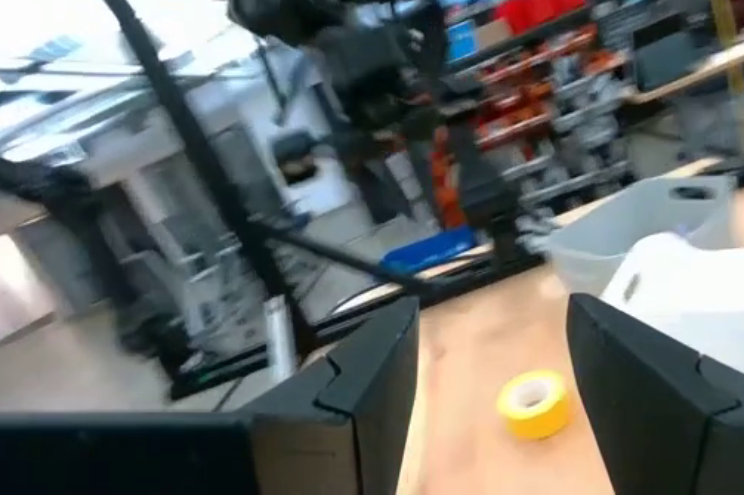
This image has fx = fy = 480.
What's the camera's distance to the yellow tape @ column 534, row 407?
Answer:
Estimated at 410 millimeters.
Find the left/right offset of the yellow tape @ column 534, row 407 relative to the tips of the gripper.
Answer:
Should be 66 millimeters to the right.
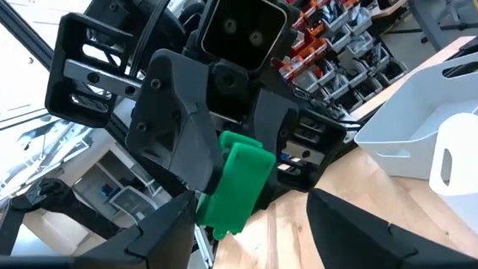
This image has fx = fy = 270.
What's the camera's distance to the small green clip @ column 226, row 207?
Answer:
Estimated at 101 millimeters.
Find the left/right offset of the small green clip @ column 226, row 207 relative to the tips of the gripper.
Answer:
Should be 10 millimeters to the left.
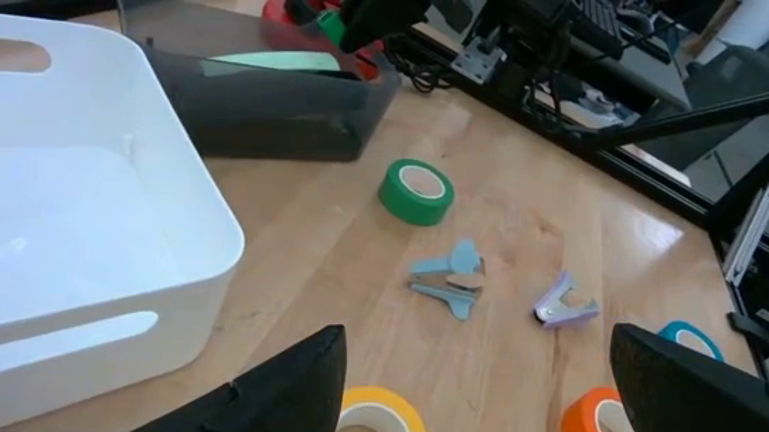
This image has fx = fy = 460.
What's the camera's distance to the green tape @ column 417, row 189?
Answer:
Estimated at 389 millimeters.
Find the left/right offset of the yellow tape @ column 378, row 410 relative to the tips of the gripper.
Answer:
Should be 40 millimeters to the left.
